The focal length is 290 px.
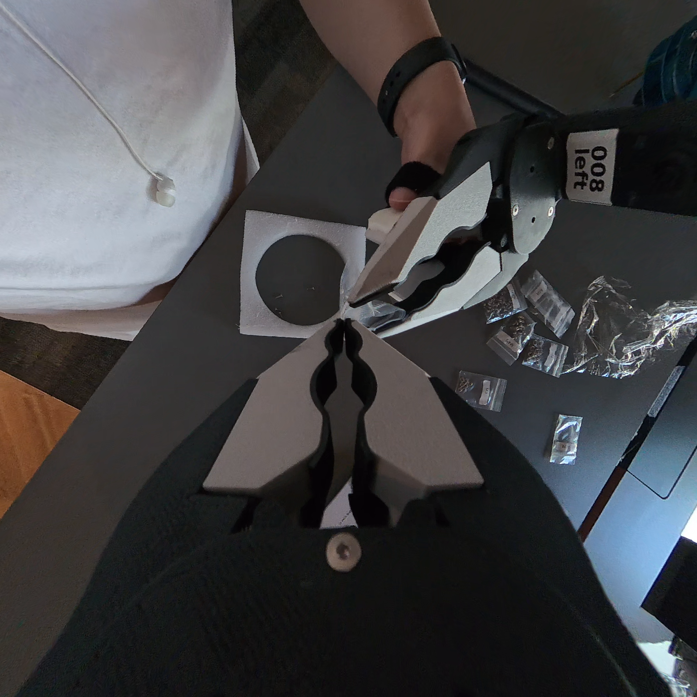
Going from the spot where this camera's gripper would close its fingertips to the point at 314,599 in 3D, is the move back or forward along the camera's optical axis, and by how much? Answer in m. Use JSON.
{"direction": "back", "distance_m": 0.108}

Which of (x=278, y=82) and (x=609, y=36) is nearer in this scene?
(x=609, y=36)

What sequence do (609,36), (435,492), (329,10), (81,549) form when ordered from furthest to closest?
1. (609,36)
2. (81,549)
3. (329,10)
4. (435,492)

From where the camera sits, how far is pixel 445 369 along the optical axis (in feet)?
1.117

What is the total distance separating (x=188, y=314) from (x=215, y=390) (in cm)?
7.7

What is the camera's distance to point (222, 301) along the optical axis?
28.4 cm

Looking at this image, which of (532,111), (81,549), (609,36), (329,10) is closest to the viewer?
(329,10)

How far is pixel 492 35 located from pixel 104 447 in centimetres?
58.4

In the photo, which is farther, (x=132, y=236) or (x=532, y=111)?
(x=532, y=111)

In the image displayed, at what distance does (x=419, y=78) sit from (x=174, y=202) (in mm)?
200

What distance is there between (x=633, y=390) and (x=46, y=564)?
0.694 m

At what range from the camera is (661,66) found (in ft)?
0.974

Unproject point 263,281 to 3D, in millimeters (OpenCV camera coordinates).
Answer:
(-85, -67, 291)

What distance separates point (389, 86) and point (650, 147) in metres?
0.161

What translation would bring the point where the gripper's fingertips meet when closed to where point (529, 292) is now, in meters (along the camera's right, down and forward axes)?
(0.217, -0.053, 0.194)

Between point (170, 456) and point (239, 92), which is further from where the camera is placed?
point (239, 92)

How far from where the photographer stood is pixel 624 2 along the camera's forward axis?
1.156 ft

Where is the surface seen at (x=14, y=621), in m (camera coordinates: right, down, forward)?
(-0.302, 0.247, 0.265)

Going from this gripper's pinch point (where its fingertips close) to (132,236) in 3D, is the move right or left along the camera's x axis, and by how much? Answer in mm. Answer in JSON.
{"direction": "left", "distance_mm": 160}

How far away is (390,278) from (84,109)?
197mm

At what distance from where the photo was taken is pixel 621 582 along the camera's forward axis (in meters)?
0.422

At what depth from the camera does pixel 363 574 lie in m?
0.048

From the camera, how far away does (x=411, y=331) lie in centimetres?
32.8

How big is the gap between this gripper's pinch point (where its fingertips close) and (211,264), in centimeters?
19.3

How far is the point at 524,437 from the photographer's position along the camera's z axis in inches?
14.56

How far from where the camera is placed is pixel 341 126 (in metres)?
0.296

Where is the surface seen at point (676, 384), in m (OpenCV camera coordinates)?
(0.469, 0.051, 0.418)
